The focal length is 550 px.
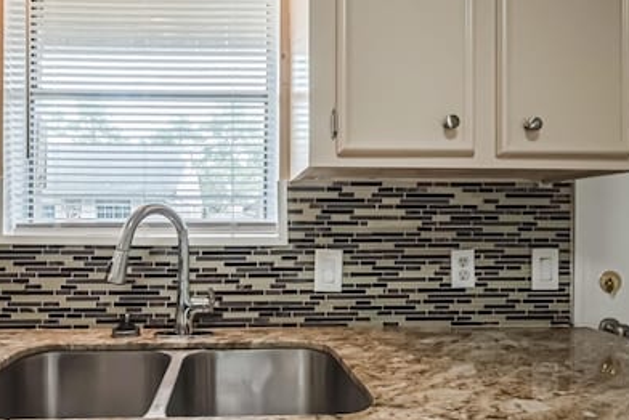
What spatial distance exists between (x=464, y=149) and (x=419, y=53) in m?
0.25

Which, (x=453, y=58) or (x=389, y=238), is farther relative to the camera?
(x=389, y=238)

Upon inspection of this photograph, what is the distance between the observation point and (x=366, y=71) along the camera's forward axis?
51.3 inches

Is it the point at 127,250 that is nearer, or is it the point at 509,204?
the point at 127,250

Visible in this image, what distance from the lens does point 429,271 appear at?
1733 mm

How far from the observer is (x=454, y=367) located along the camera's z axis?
4.17ft

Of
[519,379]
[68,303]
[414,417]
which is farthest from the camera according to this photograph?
[68,303]

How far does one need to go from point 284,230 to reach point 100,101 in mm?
686

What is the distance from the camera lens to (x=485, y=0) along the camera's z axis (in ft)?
4.43

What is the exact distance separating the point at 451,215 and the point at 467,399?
0.77m

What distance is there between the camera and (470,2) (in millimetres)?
1342

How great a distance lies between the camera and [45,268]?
5.06 ft

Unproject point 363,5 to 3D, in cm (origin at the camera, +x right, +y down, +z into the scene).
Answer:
(11, -48, 129)

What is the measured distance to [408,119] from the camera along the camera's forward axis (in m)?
1.33

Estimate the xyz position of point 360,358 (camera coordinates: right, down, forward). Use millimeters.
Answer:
(102, 348, 1331)

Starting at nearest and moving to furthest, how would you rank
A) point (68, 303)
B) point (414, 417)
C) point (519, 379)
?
point (414, 417) < point (519, 379) < point (68, 303)

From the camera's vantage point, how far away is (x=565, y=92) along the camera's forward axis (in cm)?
140

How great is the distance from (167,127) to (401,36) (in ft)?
2.44

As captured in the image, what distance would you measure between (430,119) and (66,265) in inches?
43.2

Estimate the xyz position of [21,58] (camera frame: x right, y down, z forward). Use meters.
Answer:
(-0.88, -0.46, 1.54)

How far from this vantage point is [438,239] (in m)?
1.74

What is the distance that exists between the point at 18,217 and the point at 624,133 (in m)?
1.65
